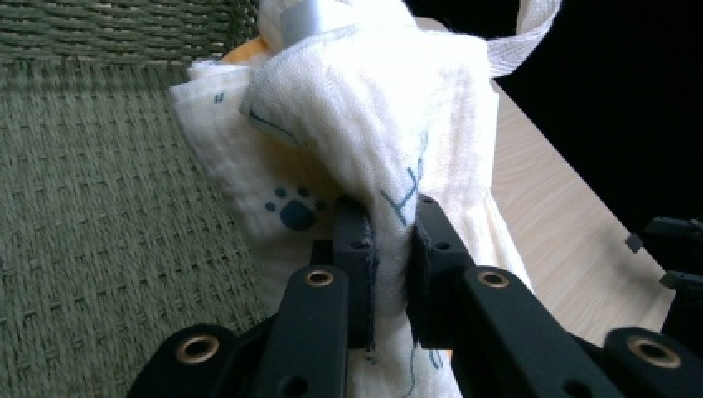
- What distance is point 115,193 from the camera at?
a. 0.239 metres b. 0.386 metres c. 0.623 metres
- a.
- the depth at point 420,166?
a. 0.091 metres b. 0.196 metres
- a.
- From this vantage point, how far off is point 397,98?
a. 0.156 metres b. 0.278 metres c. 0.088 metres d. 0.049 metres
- c.
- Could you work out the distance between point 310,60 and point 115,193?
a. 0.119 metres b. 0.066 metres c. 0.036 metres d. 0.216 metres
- d.
